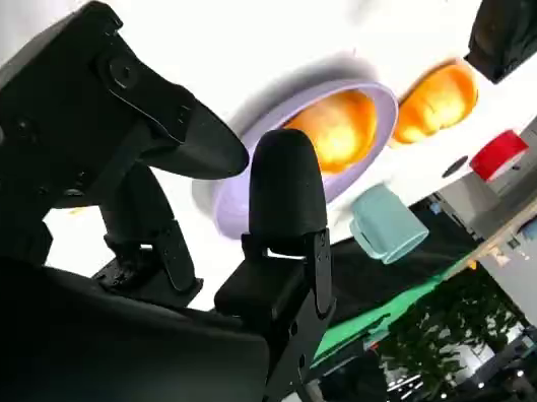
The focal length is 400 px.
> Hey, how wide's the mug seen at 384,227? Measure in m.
~0.11 metres
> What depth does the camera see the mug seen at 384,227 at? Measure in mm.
~544 millimetres
